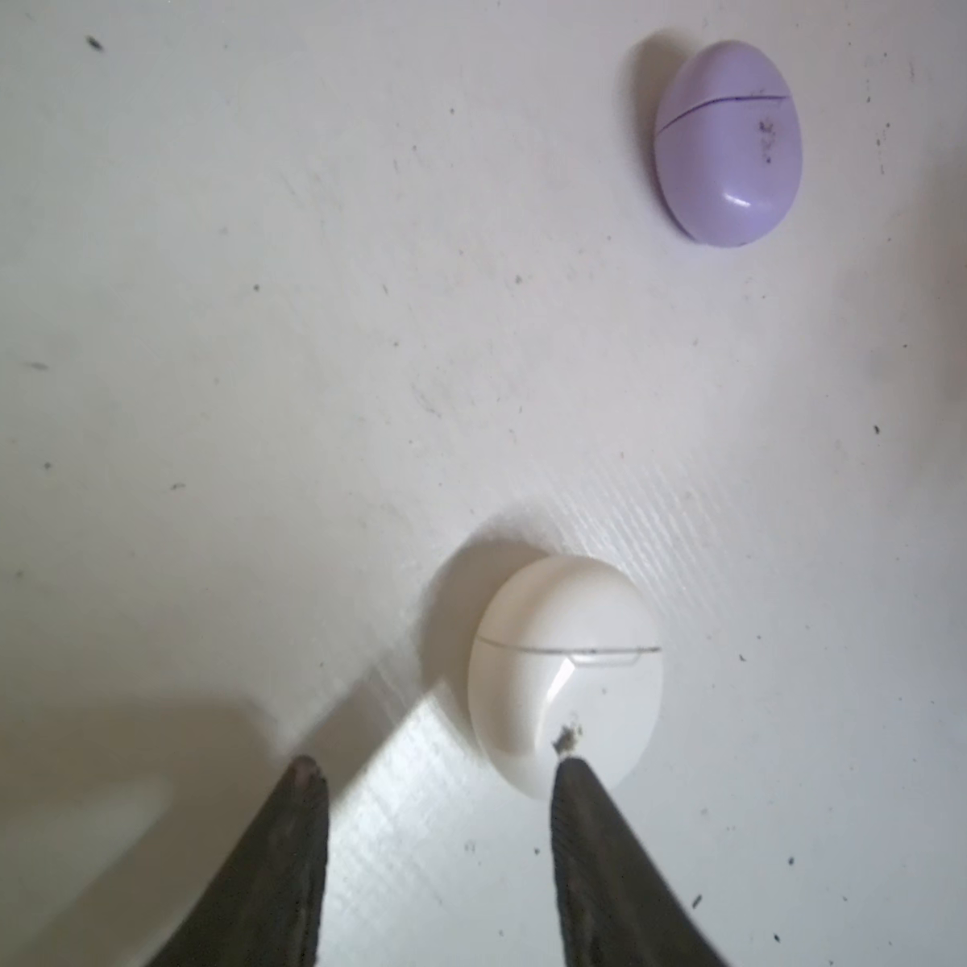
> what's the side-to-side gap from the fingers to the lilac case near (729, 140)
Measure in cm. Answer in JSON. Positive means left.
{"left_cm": -7.5}
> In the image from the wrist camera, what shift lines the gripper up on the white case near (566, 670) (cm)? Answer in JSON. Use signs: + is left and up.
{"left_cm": -2.6, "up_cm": 0.6}
